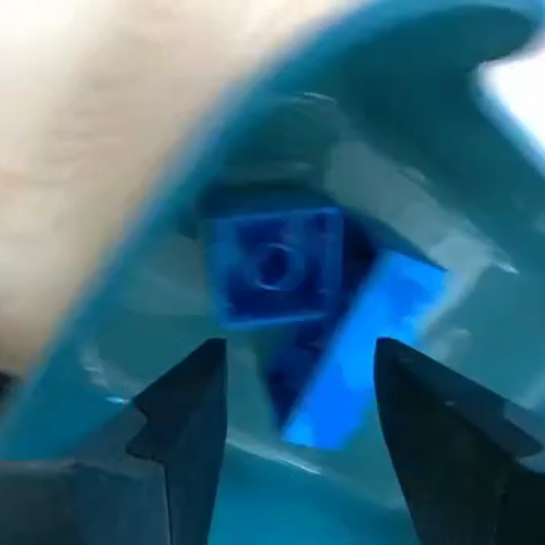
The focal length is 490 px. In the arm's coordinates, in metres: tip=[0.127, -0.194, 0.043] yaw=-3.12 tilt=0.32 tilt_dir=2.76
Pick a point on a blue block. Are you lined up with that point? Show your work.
Blue block: at (271, 227)
Going straight down, the gripper lands at: (247, 290)
Error right in the image ≈ 0.007 m
Error up in the image ≈ 0.017 m
Image right, in the arm's axes = (cos(yaw), sin(yaw)) = (cos(-3.12), sin(-3.12)) = (-1.000, -0.022)
Image up, in the arm's axes = (-sin(yaw), cos(yaw)) = (0.022, -1.000)
Move = error right · image right + error up · image up = 0.007 · (-1.000, -0.022) + 0.017 · (0.022, -1.000) = (-0.007, -0.017) m
Goal = tip + move = (0.127, -0.194) + (-0.007, -0.017) = (0.120, -0.211) m
Length of the move = √((-0.007)² + (-0.017)²) = 0.018 m
Lined up (within 0.02 m)? 0.018 < 0.02, so yes
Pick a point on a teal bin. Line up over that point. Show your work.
Teal bin: at (373, 120)
Going straight down, the gripper lands at: (247, 290)
Error right in the image ≈ 0.043 m
Error up in the image ≈ 0.042 m
Image right, in the arm's axes = (cos(yaw), sin(yaw)) = (cos(-3.12), sin(-3.12)) = (-1.000, -0.022)
Image up, in the arm's axes = (-sin(yaw), cos(yaw)) = (0.022, -1.000)
Move = error right · image right + error up · image up = 0.043 · (-1.000, -0.022) + 0.042 · (0.022, -1.000) = (-0.042, -0.043) m
Goal = tip + move = (0.127, -0.194) + (-0.042, -0.043) = (0.085, -0.237) m
Length of the move = √((-0.042)² + (-0.043)²) = 0.060 m
Lined up before moving (within 0.02 m)? 0.060 ≥ 0.02, so no
